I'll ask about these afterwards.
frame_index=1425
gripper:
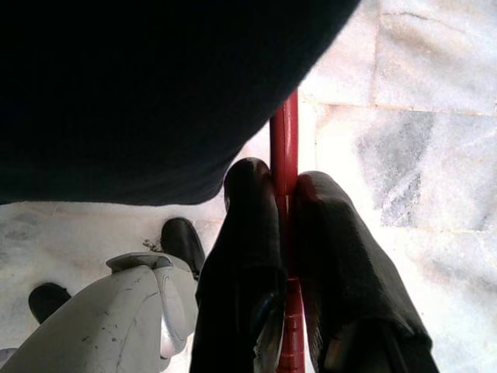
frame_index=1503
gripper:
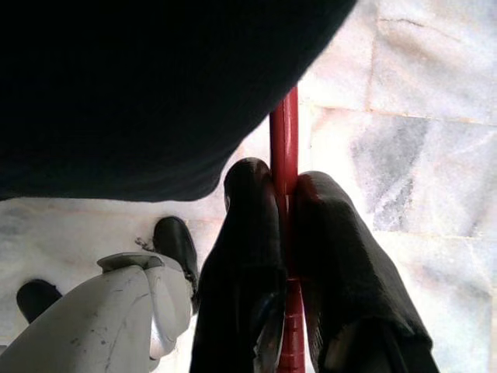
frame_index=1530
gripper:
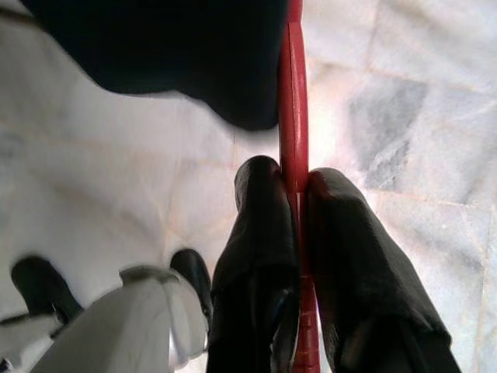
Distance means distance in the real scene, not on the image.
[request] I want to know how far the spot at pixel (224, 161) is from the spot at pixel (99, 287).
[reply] 346 mm.
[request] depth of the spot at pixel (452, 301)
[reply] 661 mm.
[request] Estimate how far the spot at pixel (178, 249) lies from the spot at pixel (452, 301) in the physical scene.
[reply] 581 mm.
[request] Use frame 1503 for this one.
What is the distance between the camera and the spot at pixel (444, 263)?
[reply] 678 mm.
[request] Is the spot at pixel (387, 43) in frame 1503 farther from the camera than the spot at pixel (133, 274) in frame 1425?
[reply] Yes.
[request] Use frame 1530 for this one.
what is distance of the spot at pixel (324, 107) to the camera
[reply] 661 mm.
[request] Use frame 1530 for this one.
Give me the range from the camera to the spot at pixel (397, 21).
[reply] 686 mm.
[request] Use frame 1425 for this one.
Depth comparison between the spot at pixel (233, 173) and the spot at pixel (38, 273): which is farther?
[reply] The spot at pixel (38, 273).
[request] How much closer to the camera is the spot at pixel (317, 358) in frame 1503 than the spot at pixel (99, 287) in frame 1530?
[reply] 529 mm.
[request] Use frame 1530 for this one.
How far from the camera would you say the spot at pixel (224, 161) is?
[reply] 635 mm.
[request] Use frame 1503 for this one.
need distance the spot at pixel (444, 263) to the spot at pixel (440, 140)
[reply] 266 mm.
